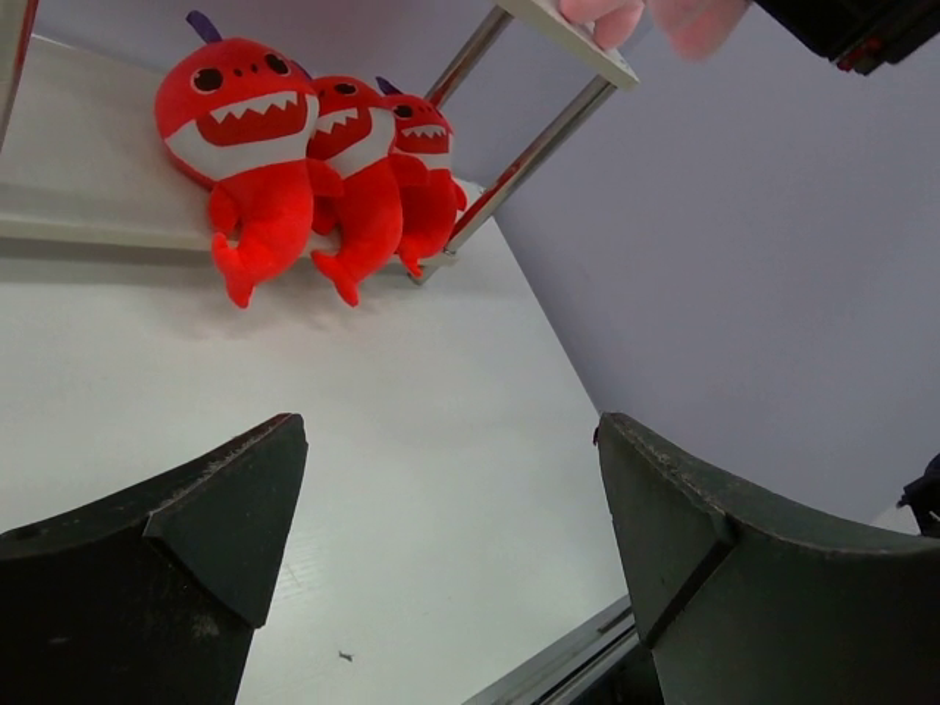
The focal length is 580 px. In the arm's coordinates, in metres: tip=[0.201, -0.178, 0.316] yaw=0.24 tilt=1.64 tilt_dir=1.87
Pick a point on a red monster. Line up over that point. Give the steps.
Red monster: pixel (354, 138)
Where the gripper would land: (115, 688)
Offset right in the image: about -0.006 m (measured in the arm's xy plane; from this camera angle, the point appears right of the landing spot)
Offset up in the image: about 0.421 m
Image right, in the arm's axes = (cos(yaw), sin(yaw)) = (cos(0.24), sin(0.24)) = (0.971, 0.238)
Image up, in the arm's axes = (-sin(yaw), cos(yaw)) = (-0.238, 0.971)
Move = offset right * image right + offset up * image up = -0.006 * (0.971, 0.238) + 0.421 * (-0.238, 0.971) = (-0.106, 0.407) m
Goal = tip + move = (0.201, -0.178) + (-0.106, 0.407) = (0.095, 0.229) m
Distance to move = sqrt((-0.106)^2 + 0.407^2) = 0.421 m
Lined up to begin with (within 0.02 m)? 0.421 >= 0.02, so no
